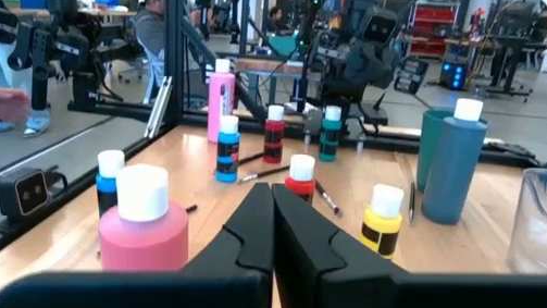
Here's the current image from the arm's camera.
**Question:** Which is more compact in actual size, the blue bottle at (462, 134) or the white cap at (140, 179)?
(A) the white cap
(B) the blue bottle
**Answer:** (A) the white cap

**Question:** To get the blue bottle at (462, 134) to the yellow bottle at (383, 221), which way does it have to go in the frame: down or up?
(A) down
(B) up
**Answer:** (A) down

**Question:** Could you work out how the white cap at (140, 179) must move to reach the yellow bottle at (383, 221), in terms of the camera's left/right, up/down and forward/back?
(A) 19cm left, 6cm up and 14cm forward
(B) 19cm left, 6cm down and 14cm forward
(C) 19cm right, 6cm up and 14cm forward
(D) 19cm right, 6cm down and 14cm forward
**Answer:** (D) 19cm right, 6cm down and 14cm forward

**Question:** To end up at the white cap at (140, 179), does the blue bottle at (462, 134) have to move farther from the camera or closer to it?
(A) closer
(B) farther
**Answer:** (A) closer

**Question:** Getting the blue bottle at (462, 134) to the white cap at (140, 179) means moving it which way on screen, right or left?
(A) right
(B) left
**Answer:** (B) left

